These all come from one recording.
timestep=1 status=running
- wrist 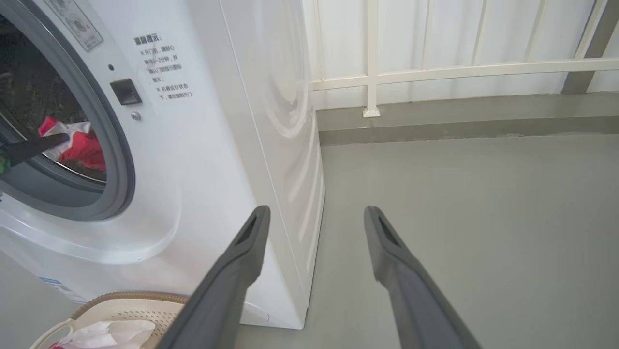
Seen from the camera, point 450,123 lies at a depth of 92.1 cm.
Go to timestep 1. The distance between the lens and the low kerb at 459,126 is 92.0 cm.
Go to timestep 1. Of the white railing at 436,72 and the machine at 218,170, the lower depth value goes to the machine.
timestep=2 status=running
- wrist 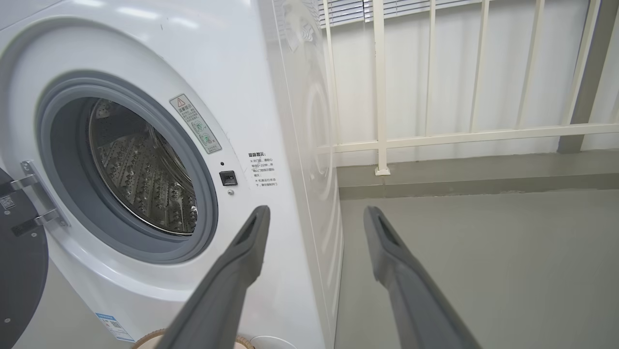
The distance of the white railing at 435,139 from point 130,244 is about 120.9 cm.
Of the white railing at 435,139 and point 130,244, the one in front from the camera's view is point 130,244.
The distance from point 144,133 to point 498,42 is 135.1 cm.
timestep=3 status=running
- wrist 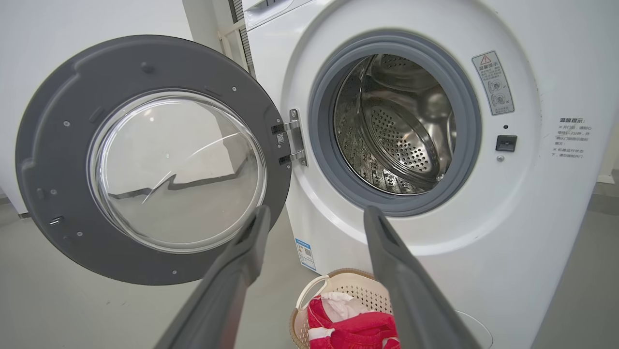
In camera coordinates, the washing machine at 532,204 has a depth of 30.1 cm.
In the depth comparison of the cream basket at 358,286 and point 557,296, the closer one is point 557,296.
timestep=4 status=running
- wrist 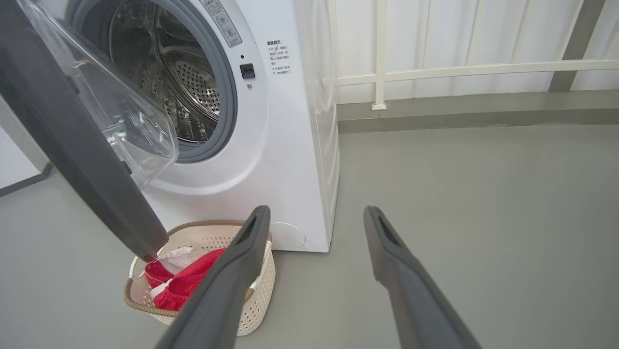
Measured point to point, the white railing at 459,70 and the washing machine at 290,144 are 111.4 cm apart.
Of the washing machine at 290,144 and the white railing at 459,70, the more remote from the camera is the white railing.
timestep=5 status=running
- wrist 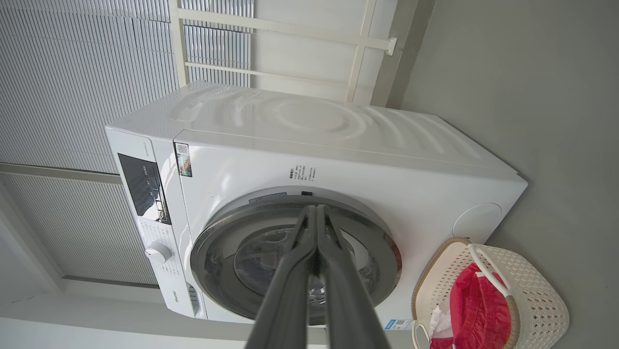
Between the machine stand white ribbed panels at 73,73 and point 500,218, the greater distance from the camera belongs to the machine stand white ribbed panels at 73,73.
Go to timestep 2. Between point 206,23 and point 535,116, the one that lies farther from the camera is point 535,116.
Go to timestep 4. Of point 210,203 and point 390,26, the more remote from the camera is point 390,26.
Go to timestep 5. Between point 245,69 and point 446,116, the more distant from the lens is point 245,69.
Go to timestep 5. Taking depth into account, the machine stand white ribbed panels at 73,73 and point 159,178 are 144.3 cm apart.
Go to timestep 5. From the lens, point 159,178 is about 43.5 cm away.
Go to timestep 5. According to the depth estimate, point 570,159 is 40.0 cm from the camera.
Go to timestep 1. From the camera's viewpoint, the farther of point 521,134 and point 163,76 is point 521,134.
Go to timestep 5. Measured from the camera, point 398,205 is 47.3 cm away.
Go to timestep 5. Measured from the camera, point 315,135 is 49.6 cm away.
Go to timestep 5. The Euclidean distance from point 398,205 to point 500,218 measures 24.0 cm.
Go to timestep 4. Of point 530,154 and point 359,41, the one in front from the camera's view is point 530,154.
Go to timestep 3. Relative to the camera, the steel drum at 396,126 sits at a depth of 74.5 cm.
